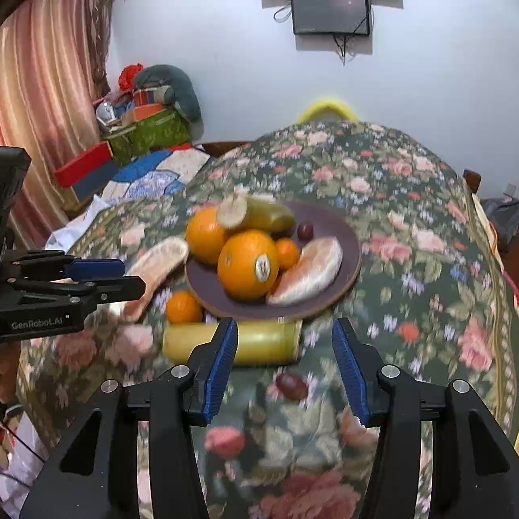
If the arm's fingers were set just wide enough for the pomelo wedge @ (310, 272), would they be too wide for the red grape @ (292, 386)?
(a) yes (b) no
(a)
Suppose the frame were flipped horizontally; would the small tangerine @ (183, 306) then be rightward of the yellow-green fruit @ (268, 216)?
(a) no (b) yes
(b)
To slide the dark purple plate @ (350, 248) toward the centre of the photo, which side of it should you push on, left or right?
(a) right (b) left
(a)
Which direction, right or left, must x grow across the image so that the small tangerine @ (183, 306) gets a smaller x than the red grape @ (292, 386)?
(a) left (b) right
(b)
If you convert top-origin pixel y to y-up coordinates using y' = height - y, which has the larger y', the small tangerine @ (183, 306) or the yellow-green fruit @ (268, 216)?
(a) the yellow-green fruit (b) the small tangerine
(a)
